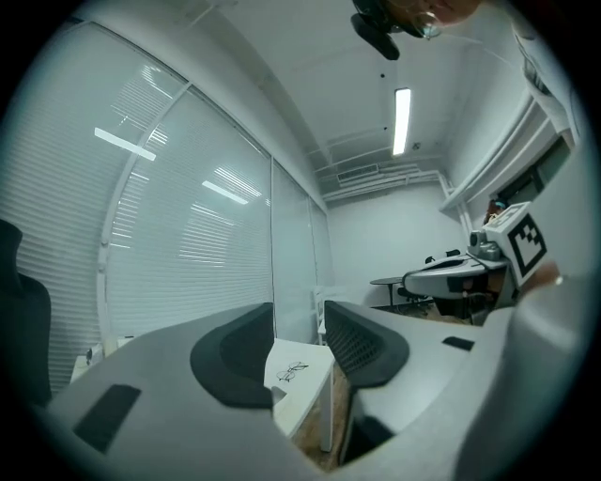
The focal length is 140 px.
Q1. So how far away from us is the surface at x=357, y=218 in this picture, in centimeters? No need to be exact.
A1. 339

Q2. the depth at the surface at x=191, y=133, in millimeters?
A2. 646

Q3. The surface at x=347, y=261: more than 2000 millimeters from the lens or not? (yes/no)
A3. Yes.

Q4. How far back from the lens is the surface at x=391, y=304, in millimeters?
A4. 2298

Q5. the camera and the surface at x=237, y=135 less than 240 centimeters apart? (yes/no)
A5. Yes.

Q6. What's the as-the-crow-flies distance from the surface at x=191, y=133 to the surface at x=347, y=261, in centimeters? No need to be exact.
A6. 337

